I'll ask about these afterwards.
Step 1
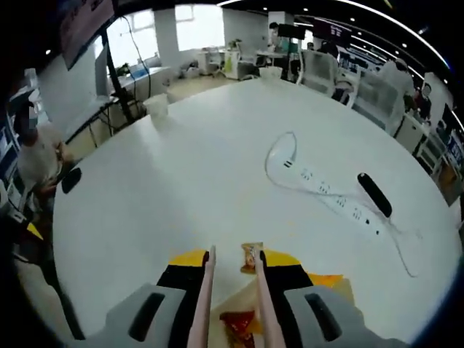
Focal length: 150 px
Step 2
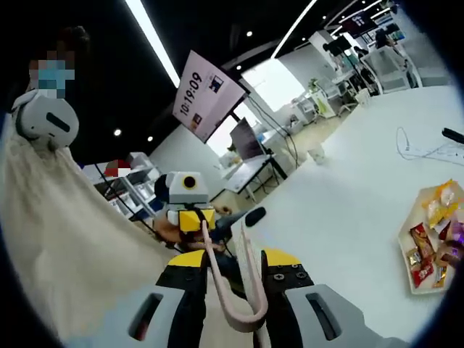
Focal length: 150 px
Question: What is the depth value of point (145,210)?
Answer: 1848 mm.

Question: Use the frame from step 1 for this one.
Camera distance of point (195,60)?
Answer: The depth is 3656 mm.

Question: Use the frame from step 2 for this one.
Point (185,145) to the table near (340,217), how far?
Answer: Estimated: 4613 mm.

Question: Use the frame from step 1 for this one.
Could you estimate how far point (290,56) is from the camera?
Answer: I'd estimate 2675 mm.

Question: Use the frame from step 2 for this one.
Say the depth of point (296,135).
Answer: Depth: 4153 mm.

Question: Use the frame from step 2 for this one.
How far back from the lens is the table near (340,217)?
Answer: Maybe 303 mm.

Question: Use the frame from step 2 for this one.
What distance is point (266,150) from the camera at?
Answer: About 945 mm.

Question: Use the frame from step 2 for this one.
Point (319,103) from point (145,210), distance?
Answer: Roughly 4295 mm in a straight line.

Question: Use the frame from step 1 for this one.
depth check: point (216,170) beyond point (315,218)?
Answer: yep

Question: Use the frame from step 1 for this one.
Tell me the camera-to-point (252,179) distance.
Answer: 271 mm, roughly.

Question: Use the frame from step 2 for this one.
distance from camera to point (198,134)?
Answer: Point (198,134) sits about 1049 mm away.

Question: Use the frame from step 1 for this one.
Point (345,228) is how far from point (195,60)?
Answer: 5123 mm

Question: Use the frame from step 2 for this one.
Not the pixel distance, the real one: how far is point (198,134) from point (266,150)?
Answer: ~493 mm

